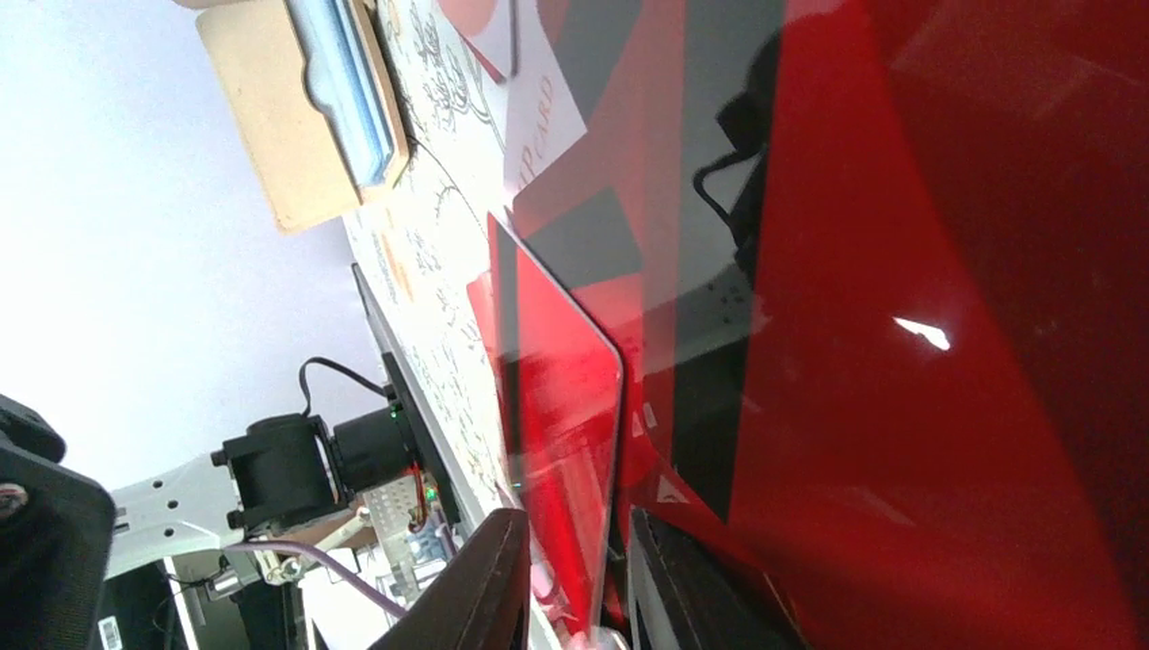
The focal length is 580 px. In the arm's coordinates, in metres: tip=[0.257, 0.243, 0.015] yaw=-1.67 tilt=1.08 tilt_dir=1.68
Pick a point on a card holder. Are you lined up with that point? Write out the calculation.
Card holder: pixel (291, 115)
Spot straight below the gripper: (628, 518)
Offset right in the picture ≈ -0.248 m
Offset up in the picture ≈ 0.014 m
Picture right, in the arm's axes = (cos(yaw), sin(yaw)) = (cos(-1.67), sin(-1.67)) = (-0.099, -0.995)
Picture up, in the arm's axes = (-sin(yaw), cos(yaw)) = (0.995, -0.099)
Move = offset right * picture right + offset up * picture up = -0.248 * (-0.099, -0.995) + 0.014 * (0.995, -0.099) = (0.038, 0.245) m
Target = tip + move = (0.257, 0.243) + (0.038, 0.245) = (0.295, 0.488) m
Length of the move = sqrt(0.038^2 + 0.245^2) = 0.248 m
Lined up (within 0.02 m)? 0.248 >= 0.02, so no
